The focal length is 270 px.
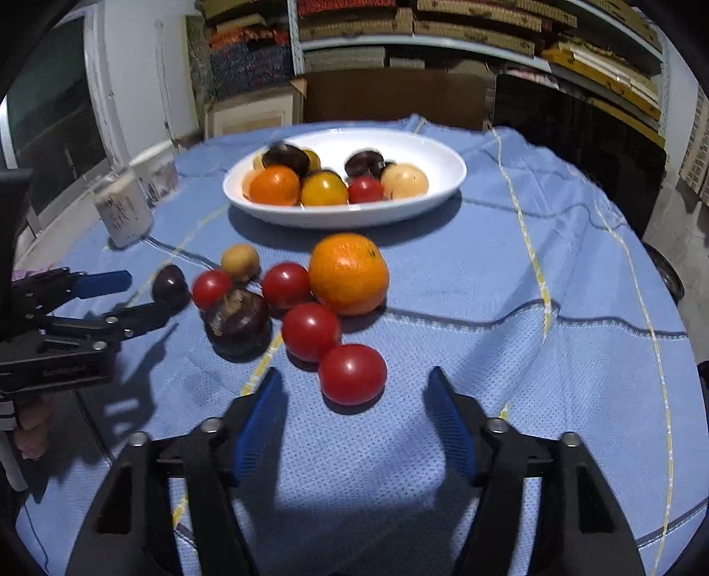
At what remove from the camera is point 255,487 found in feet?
0.326

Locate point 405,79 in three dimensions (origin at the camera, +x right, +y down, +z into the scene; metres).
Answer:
(0.212, -0.966, 0.881)

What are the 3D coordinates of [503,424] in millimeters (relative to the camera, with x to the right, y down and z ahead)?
(46, 38, 70)

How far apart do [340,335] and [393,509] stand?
3.50 inches

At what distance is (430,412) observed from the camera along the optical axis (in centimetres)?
12.2

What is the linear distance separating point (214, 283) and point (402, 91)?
48.33 inches

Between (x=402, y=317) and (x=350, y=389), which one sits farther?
(x=402, y=317)

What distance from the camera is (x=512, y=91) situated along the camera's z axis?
5.286 feet

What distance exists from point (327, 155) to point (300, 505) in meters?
0.378

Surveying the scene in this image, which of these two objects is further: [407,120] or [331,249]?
[407,120]

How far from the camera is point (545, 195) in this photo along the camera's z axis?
271mm

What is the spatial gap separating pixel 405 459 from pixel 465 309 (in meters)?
0.100

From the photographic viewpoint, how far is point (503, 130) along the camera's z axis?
40.7 centimetres

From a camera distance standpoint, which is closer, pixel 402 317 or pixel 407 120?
pixel 402 317

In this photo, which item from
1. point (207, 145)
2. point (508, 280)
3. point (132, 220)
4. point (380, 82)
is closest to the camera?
point (508, 280)

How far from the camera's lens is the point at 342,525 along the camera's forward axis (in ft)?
0.284

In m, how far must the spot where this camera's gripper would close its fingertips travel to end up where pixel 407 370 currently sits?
0.028

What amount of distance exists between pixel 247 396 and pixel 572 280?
233mm

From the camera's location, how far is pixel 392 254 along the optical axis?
7.90 inches

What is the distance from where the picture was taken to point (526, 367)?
0.117m

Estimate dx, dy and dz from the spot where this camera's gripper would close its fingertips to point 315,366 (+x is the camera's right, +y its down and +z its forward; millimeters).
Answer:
(-23, -2, 14)

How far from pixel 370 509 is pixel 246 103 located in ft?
5.222

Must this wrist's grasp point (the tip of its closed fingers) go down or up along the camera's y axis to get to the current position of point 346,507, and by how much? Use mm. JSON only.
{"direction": "down", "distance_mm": 51}

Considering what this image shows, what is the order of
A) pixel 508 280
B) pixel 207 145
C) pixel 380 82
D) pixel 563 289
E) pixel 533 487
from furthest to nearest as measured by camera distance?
pixel 380 82, pixel 207 145, pixel 508 280, pixel 563 289, pixel 533 487

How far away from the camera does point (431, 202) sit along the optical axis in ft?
0.644

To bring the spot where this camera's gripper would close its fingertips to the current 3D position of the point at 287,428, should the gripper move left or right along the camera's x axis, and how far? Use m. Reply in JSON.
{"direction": "left", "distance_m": 0.035}

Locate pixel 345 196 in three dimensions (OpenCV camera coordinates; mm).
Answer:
(-8, -82, 201)
